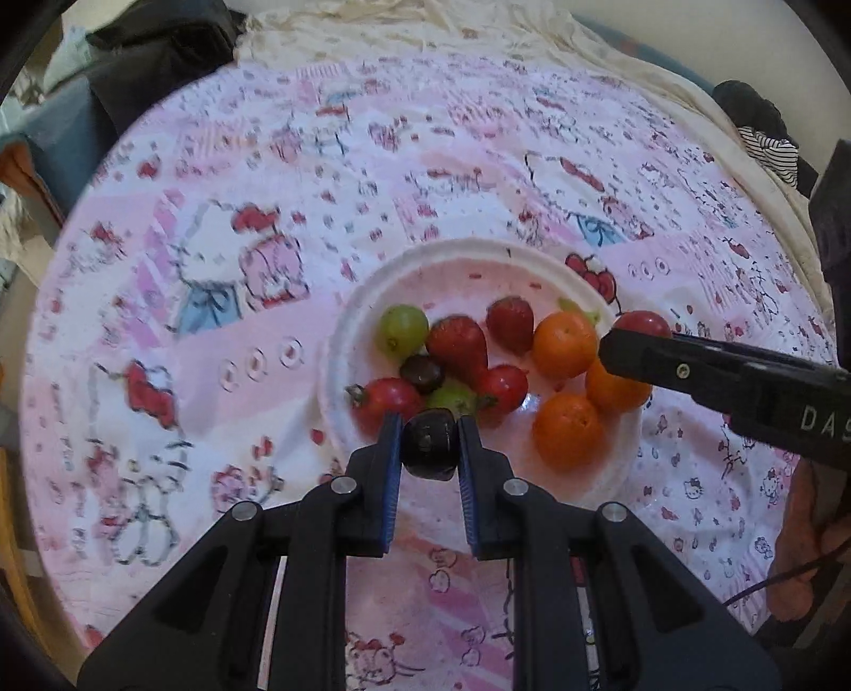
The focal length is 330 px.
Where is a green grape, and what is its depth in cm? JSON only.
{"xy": [402, 327], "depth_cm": 17.9}
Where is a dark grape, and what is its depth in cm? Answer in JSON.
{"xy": [428, 441], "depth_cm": 10.8}
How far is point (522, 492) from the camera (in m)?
0.074
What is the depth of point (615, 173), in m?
0.314
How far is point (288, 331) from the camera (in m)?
0.181
